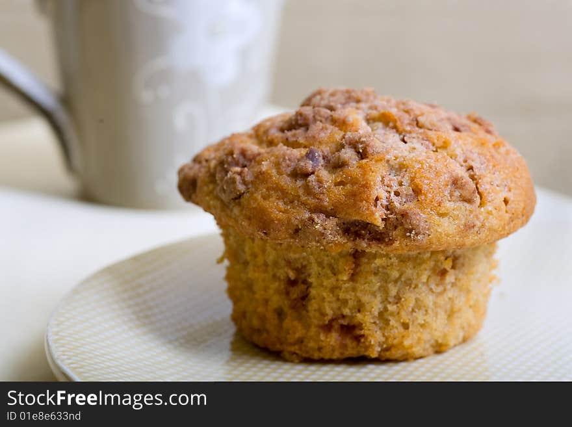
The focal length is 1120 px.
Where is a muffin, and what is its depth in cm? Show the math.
Position in the image: (361, 223)
Edge pixels: (184, 197), (530, 216)
Size in pixels = sqrt((530 - 184)**2 + (216 - 197)**2) = 347 px
Physical size ~ 8.2 cm
Distance from the camera = focal length * physical size / size in pixels = 1120 * 8.2 / 347 = 26.5 cm
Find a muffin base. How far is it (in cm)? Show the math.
Position in the image: (355, 299)
Edge pixels: (229, 295), (486, 303)
Size in pixels = sqrt((486 - 229)**2 + (303 - 295)**2) = 257 px
Physical size ~ 6.1 cm
Distance from the camera = focal length * physical size / size in pixels = 1120 * 6.1 / 257 = 26.6 cm
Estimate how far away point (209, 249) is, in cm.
32.4
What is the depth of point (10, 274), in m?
0.332
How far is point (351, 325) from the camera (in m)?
0.267
